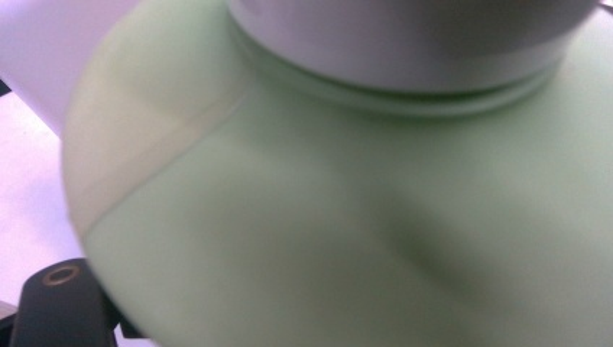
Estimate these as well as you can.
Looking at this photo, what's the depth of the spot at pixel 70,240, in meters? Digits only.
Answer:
0.248
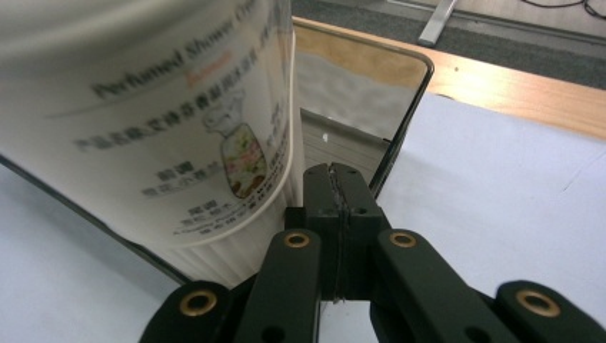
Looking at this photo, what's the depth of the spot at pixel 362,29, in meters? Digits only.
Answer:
1.343
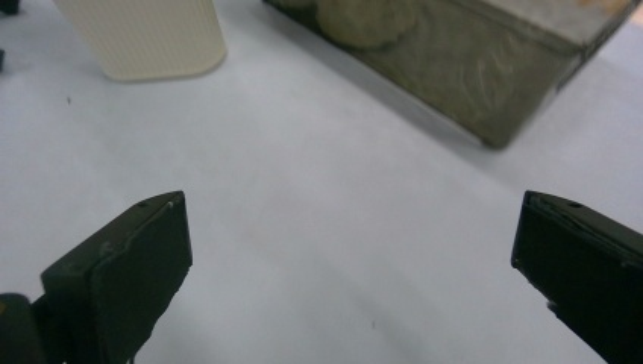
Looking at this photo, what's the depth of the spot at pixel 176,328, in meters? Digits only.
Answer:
0.163
